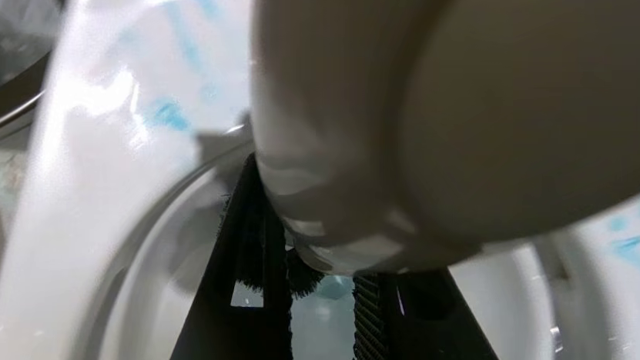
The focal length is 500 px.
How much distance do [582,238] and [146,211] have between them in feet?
0.712

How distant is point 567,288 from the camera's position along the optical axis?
0.931ft

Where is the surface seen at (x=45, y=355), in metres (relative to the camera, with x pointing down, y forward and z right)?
(0.085, 0.225, -0.134)

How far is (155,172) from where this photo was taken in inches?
9.07

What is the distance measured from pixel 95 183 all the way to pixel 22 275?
0.058 metres

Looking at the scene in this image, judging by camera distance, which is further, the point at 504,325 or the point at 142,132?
the point at 504,325

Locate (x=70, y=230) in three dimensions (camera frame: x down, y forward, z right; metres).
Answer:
(0.024, 0.226, -0.121)

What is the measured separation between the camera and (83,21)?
0.739 ft

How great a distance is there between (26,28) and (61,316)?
0.320 m

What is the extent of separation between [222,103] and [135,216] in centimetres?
6.9

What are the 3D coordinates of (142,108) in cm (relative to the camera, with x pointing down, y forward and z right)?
(-3.4, 22.9, -8.5)

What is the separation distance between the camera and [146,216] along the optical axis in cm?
23.6

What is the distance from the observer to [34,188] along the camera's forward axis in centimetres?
22.4

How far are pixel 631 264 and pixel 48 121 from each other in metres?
0.294

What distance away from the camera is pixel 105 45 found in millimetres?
227

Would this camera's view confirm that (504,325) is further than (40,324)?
Yes

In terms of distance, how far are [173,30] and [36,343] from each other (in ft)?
0.545

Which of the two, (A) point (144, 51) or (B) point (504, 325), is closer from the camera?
(A) point (144, 51)

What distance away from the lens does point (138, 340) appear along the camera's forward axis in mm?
325

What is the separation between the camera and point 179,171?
0.765 feet

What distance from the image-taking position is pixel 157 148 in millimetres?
230
